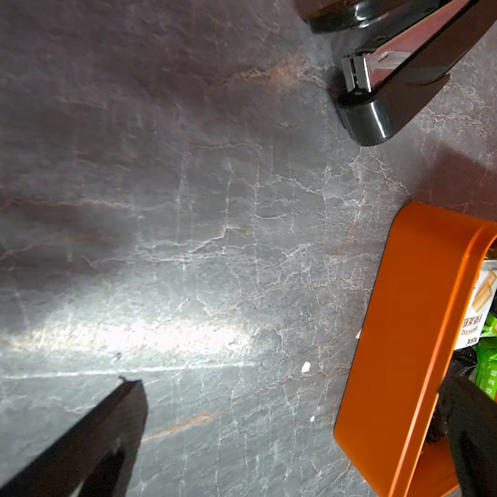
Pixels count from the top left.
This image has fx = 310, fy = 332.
Operator: Which side of the frame must the green packet at (490, 347) be shifted toward so it is in line with the gripper?
Robot: Left
Operator: Measured from the camera, is the black stapler at (425, 14) farther or closer than the green packet at (490, 347)?
Robot: Closer
Operator: Quick one: is the gripper right or left of the black stapler at (425, 14) in the frame?
Robot: Left
Operator: Is the green packet at (490, 347) located up or down from the black stapler at (425, 14), as seen in the picture?
Robot: Down
